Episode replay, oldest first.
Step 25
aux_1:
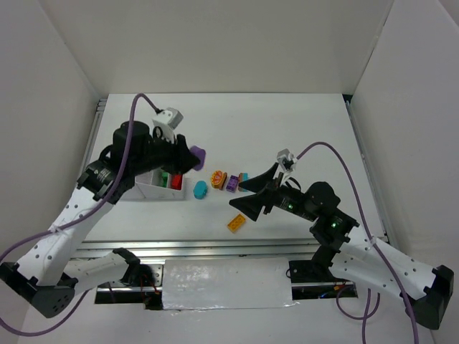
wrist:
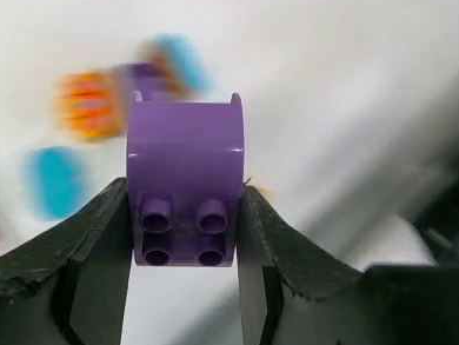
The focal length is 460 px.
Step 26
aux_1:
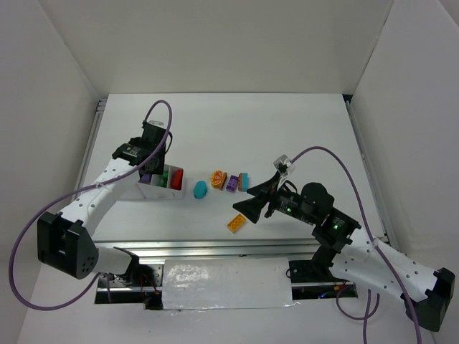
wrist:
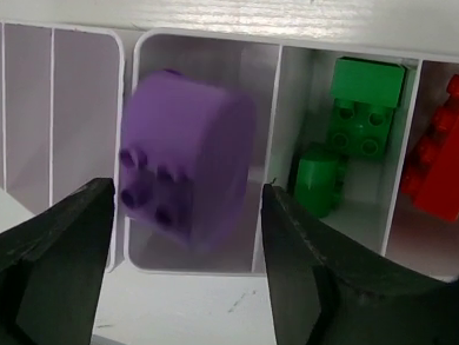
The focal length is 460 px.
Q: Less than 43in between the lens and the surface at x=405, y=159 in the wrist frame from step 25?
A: Yes
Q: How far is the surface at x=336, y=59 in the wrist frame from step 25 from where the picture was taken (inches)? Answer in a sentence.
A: The range from the camera to the surface at x=336, y=59 in the wrist frame from step 25 is 22.3in.
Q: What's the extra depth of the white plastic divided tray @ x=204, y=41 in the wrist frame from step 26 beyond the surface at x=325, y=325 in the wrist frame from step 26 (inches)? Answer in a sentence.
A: The camera's distance to the white plastic divided tray @ x=204, y=41 in the wrist frame from step 26 is greater than its distance to the surface at x=325, y=325 in the wrist frame from step 26 by 3.7in.
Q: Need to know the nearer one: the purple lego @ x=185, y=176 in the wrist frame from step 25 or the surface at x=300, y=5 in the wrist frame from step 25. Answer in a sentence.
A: Out of the purple lego @ x=185, y=176 in the wrist frame from step 25 and the surface at x=300, y=5 in the wrist frame from step 25, closest to the camera is the purple lego @ x=185, y=176 in the wrist frame from step 25.
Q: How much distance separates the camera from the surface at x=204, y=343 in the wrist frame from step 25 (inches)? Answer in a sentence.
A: The surface at x=204, y=343 in the wrist frame from step 25 has a depth from the camera of 18.2in.
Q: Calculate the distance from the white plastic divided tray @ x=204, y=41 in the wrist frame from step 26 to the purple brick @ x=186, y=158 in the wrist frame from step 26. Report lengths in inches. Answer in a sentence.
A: In the real scene, the white plastic divided tray @ x=204, y=41 in the wrist frame from step 26 and the purple brick @ x=186, y=158 in the wrist frame from step 26 are separated by 2.2in, point to point.
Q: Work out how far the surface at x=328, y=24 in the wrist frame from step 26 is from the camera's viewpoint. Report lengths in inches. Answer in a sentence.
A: The z-distance from the camera to the surface at x=328, y=24 in the wrist frame from step 26 is 10.5in.
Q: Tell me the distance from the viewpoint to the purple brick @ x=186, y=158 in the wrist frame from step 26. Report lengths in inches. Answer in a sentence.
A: Along the camera's viewing axis, the purple brick @ x=186, y=158 in the wrist frame from step 26 is 5.3in out.
